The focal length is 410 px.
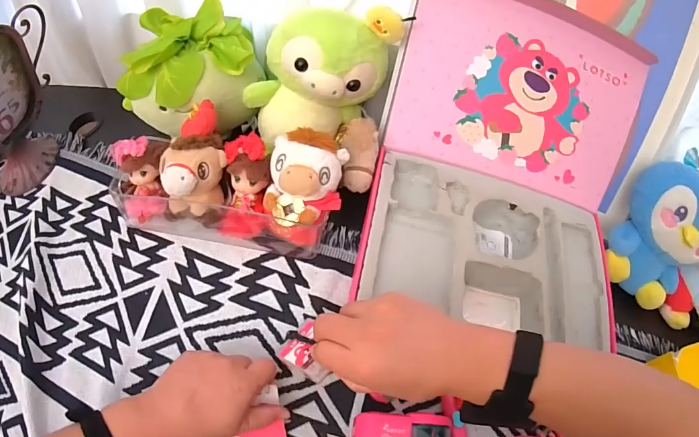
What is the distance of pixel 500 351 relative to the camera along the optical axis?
278mm

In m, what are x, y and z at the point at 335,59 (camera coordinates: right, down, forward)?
(-0.014, -0.177, 0.432)

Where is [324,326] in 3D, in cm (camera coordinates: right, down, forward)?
(-2.0, 8.7, 32.6)

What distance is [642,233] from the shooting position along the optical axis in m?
0.464

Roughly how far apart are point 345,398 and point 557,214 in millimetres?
358

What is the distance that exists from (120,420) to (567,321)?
459mm

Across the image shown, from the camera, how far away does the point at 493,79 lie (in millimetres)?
463

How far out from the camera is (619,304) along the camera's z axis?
1.655 ft

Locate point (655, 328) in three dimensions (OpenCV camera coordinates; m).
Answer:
(0.479, 0.145, 0.496)

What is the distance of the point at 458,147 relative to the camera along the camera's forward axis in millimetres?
505

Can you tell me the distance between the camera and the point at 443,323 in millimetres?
294

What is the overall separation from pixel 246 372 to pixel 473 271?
0.283m

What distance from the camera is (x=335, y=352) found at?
302 millimetres

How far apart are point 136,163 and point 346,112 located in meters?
0.272

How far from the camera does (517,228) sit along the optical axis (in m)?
0.516

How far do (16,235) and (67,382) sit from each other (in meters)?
0.249

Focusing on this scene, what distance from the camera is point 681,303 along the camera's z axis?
47.9 centimetres
